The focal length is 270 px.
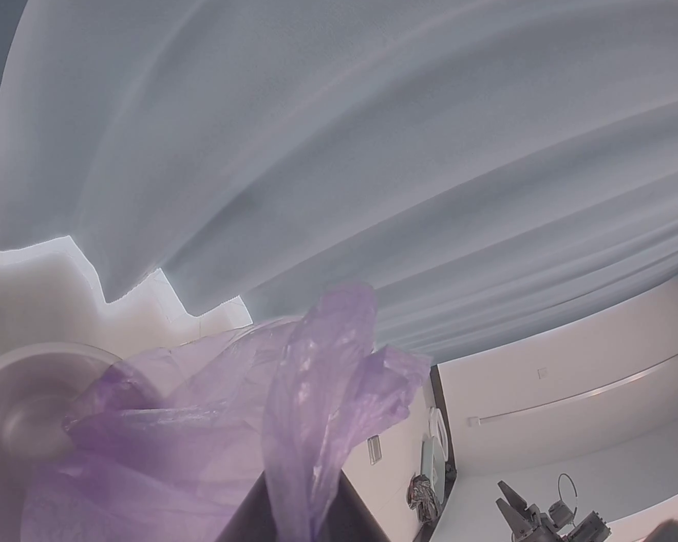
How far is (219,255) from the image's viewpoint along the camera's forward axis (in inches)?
13.84

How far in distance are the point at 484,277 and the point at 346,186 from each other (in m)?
0.518

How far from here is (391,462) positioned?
1070 millimetres

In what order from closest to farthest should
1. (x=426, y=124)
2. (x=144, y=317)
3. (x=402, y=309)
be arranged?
1. (x=426, y=124)
2. (x=144, y=317)
3. (x=402, y=309)

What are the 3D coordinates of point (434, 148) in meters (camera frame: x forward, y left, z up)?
(0.250, -0.094, 0.120)

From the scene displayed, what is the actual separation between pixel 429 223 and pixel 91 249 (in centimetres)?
56.7

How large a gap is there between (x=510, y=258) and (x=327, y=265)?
1.396 ft

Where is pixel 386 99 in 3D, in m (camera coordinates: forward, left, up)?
(0.248, -0.051, 0.171)

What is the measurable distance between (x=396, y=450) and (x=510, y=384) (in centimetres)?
124.0

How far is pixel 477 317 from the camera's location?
101.5 centimetres

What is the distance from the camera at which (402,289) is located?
0.696 meters

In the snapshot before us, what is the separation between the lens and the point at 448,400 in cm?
201.0

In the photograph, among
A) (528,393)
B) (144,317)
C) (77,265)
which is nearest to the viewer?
(77,265)

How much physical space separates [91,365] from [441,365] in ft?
7.703

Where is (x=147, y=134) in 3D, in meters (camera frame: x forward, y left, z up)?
(0.213, 0.183, 0.146)

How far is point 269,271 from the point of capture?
13.44 inches

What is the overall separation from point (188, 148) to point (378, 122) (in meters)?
0.182

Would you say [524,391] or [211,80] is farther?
[524,391]

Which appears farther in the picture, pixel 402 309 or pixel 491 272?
pixel 402 309

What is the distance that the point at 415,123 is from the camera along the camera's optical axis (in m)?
0.249

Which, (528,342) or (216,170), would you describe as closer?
(216,170)

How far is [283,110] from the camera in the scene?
19.5 cm

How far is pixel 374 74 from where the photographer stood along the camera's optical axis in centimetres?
23.4
